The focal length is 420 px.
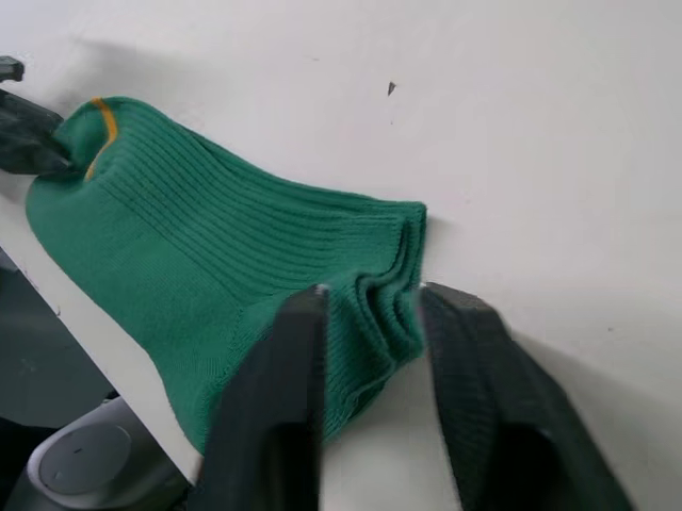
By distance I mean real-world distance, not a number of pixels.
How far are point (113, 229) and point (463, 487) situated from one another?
17.2cm

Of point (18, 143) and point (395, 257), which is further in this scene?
point (18, 143)

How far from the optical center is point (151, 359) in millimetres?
153

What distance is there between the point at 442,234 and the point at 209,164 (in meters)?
0.103

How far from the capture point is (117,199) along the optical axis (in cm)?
18.6

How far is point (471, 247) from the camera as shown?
0.427ft

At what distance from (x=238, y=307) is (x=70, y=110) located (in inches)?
8.43

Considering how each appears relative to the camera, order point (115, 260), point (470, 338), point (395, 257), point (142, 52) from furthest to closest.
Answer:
1. point (142, 52)
2. point (115, 260)
3. point (395, 257)
4. point (470, 338)

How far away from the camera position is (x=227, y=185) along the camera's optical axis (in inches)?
6.62

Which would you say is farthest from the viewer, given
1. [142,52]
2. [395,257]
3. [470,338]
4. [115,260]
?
[142,52]

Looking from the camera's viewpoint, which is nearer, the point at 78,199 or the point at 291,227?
the point at 291,227

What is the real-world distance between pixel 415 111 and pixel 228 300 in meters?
0.100

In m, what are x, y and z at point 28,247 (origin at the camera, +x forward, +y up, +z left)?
(0.222, 0.003, 0.169)

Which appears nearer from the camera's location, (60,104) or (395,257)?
(395,257)

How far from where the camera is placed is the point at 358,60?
184 millimetres

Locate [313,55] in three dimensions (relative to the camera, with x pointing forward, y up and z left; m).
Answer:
(0.196, 0.093, 0.013)

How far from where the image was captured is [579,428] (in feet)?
0.199

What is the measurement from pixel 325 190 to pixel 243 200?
0.115ft

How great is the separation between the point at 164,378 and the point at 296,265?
6.4cm

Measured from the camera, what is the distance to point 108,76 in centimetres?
26.3

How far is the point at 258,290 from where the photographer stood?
0.141 metres

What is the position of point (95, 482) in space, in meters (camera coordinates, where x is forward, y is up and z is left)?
(0.317, -0.177, 0.189)

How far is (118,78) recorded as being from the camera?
0.257 m
